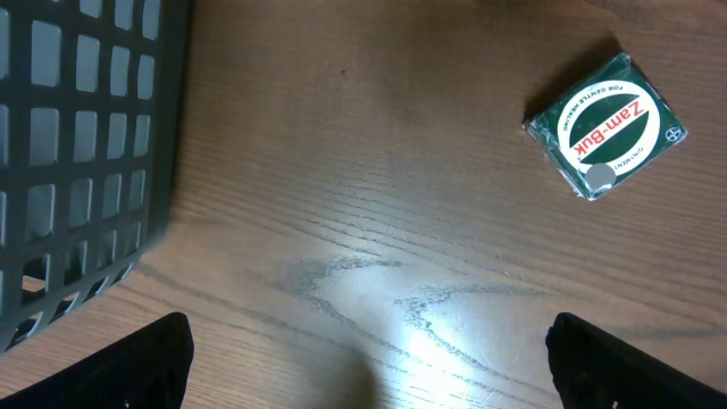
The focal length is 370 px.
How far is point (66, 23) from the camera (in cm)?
16.4
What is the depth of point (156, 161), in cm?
25.8
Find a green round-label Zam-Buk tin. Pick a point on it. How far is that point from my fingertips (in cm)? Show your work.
Where the fingertips would meet: pixel (362, 335), depth ≈ 9.5 cm
Green round-label Zam-Buk tin: pixel (609, 125), depth ≈ 21.5 cm
Forward = object depth − fingertip depth = 21.5 − 9.5 = 12.0 cm
Right of the fingertips ≈ 14.4 cm
Down from the fingertips ≈ -8.1 cm
Total distance = √(forward² + right² + down²) = √(12.0² + 14.4² + (-8.1)²) = 20.4 cm
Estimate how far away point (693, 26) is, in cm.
22.2
